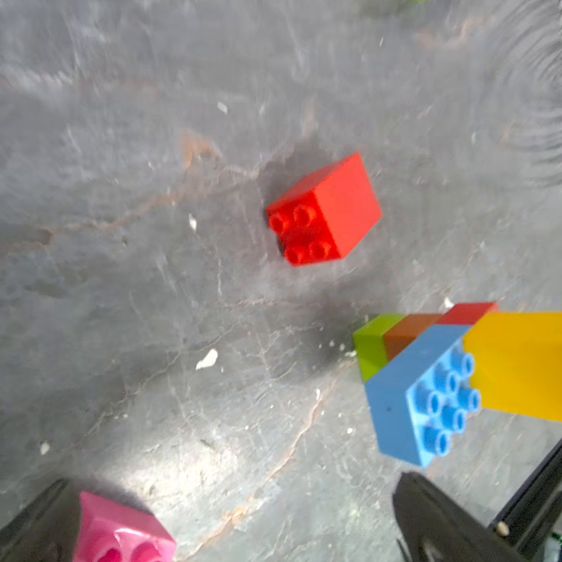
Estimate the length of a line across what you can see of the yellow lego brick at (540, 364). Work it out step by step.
Physical size ≈ 4.1 cm
Edge pixels: (540, 313), (540, 418)
Apparent size = 418 - 313 = 105 px
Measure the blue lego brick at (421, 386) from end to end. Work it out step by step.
Physical size ≈ 5.0 cm
Edge pixels: (415, 339), (432, 460)
Apparent size = √((432 - 415)² + (460 - 339)²) = 122 px
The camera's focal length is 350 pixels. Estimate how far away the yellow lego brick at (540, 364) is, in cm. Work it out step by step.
Distance = focal length · physical size / apparent size = 350 · 4.1 / 105 = 13.7 cm
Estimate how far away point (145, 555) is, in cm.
10.7
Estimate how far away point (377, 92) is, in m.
0.225
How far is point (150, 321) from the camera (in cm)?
13.2
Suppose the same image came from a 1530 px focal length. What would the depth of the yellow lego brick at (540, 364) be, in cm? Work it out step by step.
Distance = focal length · physical size / apparent size = 1530 · 4.1 / 105 = 59.7 cm
